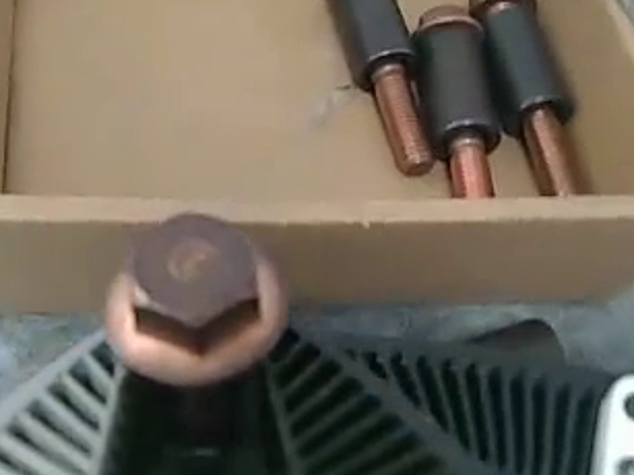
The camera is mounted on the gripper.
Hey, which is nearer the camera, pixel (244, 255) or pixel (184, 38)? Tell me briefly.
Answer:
Closer: pixel (244, 255)
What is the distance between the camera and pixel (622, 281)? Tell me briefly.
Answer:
Around 22.2 cm.
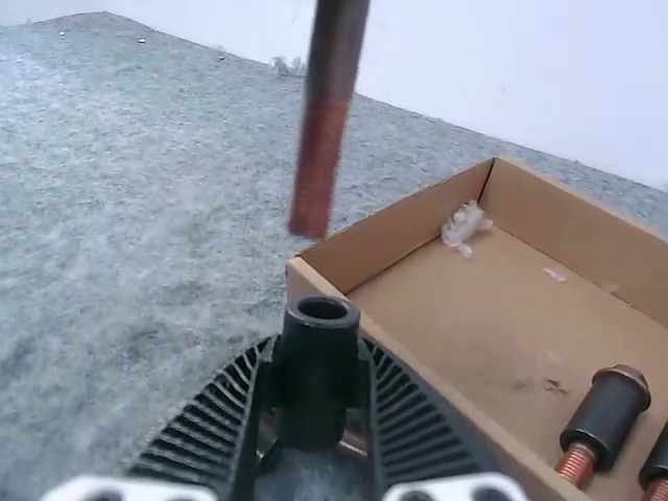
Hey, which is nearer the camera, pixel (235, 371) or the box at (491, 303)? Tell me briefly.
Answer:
Closer: pixel (235, 371)
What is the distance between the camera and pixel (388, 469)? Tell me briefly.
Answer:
Around 8.1 cm.
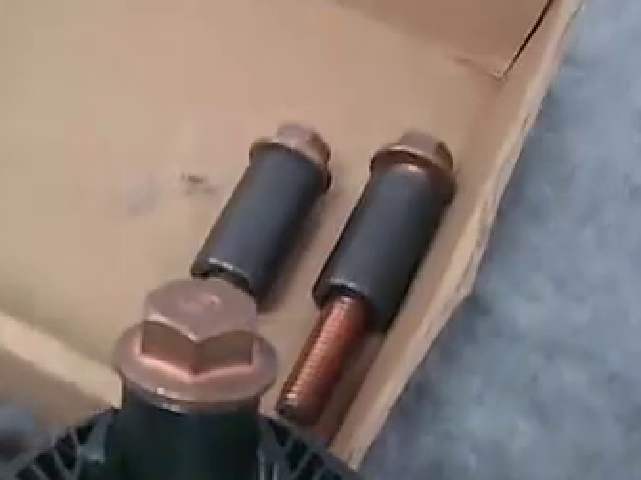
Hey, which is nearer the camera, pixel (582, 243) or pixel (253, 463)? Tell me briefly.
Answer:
Closer: pixel (253, 463)
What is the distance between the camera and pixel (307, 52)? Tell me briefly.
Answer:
Around 23.5 cm.
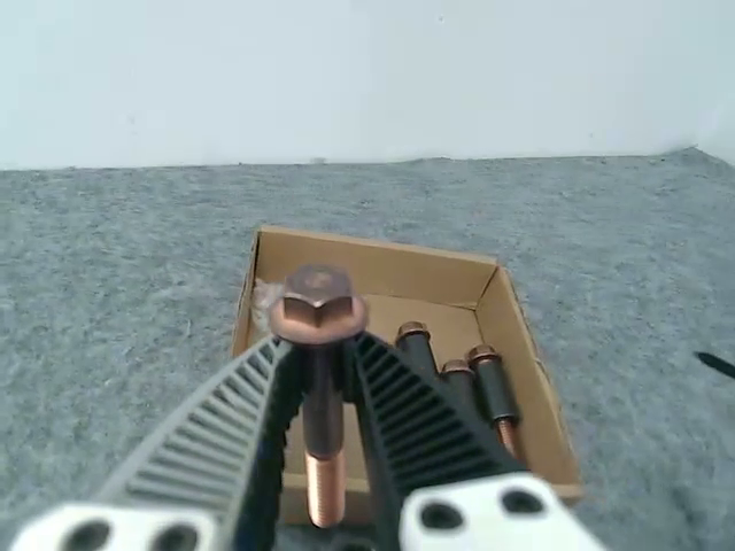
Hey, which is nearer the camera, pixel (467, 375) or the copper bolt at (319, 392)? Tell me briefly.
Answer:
Closer: the copper bolt at (319, 392)
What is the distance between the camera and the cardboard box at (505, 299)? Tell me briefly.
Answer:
Around 31.3 cm.
